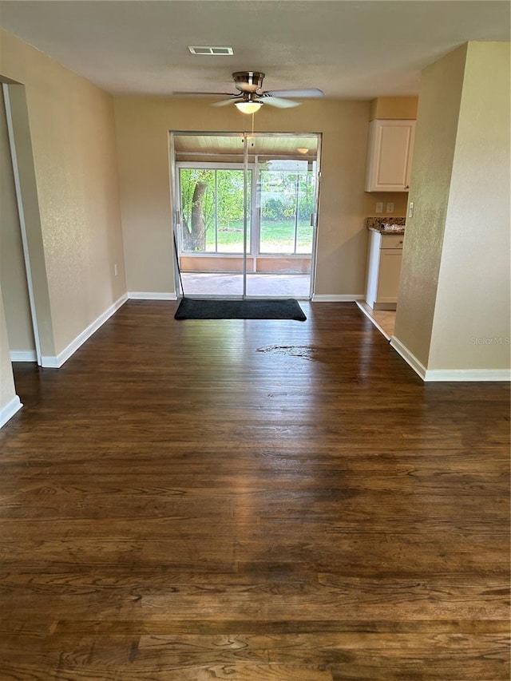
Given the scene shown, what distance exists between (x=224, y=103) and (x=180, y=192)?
221cm

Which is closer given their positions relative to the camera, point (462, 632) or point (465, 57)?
point (462, 632)

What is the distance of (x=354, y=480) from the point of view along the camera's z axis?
2549 millimetres

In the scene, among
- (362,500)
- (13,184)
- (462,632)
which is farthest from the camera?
(13,184)

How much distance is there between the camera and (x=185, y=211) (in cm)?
689

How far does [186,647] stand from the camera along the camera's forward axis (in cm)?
162

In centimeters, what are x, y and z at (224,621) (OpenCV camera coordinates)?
(-11, 105, 171)

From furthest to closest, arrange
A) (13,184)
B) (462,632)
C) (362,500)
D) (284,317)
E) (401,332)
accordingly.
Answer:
1. (284,317)
2. (401,332)
3. (13,184)
4. (362,500)
5. (462,632)

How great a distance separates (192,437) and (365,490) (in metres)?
1.13

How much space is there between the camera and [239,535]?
2.13m

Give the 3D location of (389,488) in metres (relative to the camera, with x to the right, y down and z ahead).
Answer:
(0.72, 0.80, 2.48)

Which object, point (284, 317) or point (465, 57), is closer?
point (465, 57)

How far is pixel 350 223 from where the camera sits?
6.16 m

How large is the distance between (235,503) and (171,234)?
4.57 meters

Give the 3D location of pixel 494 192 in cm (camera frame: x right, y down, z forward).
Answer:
(177, -110, 342)

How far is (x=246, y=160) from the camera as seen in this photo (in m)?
6.06

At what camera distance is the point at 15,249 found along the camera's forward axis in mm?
3754

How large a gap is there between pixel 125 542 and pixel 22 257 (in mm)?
2685

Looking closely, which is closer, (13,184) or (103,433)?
(103,433)

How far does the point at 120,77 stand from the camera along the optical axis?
14.7 ft

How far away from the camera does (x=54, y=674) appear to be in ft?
5.00

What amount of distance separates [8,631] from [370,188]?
5644mm

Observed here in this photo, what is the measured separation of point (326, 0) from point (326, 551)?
277 centimetres
